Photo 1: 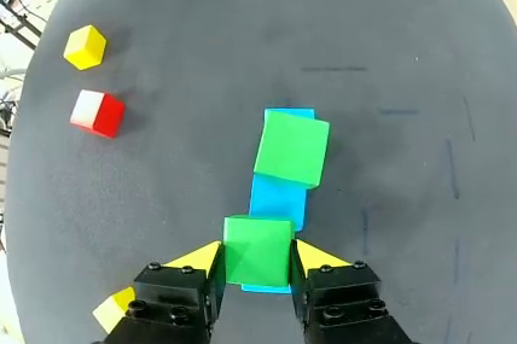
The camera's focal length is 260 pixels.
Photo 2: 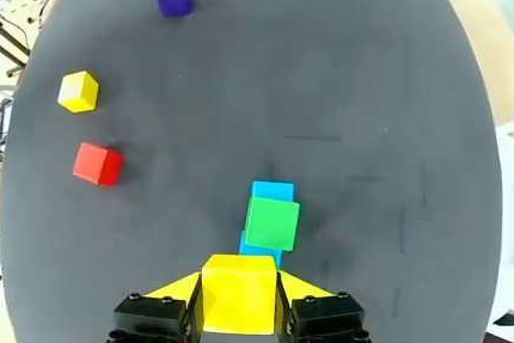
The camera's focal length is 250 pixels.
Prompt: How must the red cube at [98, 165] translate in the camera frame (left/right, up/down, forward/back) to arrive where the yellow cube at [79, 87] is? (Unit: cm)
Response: left by 3.6 centimetres, up by 7.5 centimetres, forward by 0.5 centimetres

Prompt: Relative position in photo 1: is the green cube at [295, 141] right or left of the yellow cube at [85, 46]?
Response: right

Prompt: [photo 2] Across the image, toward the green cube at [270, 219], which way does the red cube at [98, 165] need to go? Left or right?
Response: right

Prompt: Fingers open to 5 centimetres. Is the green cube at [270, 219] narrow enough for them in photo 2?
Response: yep

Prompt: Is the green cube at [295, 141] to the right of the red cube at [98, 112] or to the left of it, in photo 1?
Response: right

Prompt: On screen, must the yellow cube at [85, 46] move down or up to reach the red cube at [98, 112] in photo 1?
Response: down

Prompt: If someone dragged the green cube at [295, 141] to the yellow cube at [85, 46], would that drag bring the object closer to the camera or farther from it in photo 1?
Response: farther

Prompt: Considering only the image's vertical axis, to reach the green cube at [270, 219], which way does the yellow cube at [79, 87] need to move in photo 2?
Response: down

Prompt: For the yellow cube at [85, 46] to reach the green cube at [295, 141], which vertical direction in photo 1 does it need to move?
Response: down

